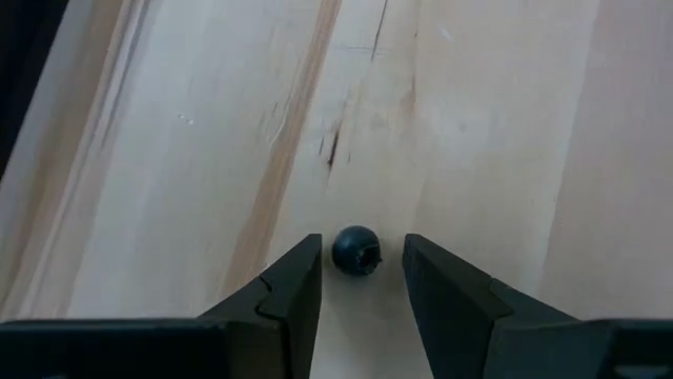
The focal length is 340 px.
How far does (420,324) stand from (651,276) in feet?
0.293

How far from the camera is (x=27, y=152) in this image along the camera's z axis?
0.374 feet

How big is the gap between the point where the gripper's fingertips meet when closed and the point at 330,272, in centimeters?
1.6

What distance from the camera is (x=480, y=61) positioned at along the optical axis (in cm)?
12.2

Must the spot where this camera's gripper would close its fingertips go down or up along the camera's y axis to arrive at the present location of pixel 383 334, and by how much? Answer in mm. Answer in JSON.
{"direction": "down", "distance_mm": 28}

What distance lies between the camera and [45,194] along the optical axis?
11.9 centimetres

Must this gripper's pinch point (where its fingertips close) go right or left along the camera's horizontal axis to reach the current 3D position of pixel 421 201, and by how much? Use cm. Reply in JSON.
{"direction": "right", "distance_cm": 1.9}

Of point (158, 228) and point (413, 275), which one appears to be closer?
point (413, 275)

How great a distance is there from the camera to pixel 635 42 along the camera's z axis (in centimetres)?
11.9

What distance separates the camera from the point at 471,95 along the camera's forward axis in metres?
0.122

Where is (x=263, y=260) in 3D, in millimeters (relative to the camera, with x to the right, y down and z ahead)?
(-28, 25, 124)

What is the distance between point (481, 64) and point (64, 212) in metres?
0.164

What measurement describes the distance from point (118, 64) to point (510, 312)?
0.147 metres

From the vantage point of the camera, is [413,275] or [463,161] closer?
[413,275]

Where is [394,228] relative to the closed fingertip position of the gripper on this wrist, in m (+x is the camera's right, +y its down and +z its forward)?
(0.009, -0.006, 0.009)

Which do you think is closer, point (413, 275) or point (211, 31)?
point (413, 275)

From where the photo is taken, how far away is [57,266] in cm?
13.1

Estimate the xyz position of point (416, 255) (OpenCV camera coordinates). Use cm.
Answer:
(2.1, 1.7, 9.3)

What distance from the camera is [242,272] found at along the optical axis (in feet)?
0.409

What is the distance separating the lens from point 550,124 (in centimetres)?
12.0

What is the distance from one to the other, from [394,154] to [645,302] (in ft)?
0.325

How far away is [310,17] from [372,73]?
0.102ft

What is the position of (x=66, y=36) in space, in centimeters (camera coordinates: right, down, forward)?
(-9.4, -5.4, 11.6)

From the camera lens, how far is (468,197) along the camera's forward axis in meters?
0.119

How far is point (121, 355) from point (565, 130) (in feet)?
0.457
